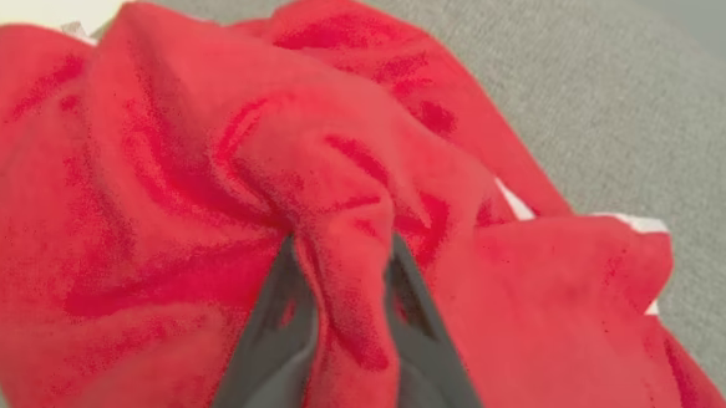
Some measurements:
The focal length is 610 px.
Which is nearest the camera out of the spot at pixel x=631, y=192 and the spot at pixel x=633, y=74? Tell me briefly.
The closer one is the spot at pixel x=631, y=192.

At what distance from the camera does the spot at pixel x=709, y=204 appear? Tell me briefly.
Looks like 250 millimetres.

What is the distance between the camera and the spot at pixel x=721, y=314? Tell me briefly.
It's 221 millimetres away.

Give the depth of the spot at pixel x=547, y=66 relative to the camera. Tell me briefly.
278 millimetres or so.

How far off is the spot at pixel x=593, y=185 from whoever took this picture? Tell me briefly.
Roughly 241 millimetres from the viewpoint.

